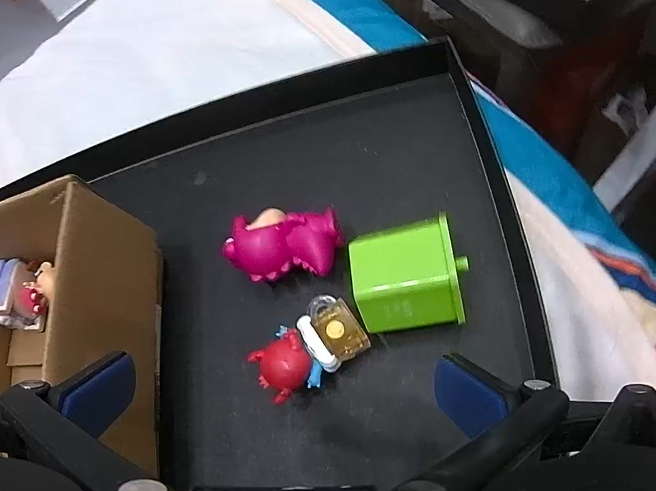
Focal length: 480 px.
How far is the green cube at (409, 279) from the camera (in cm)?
23.1
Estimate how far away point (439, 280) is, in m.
0.203
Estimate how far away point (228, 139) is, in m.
0.336
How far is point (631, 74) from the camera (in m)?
0.528
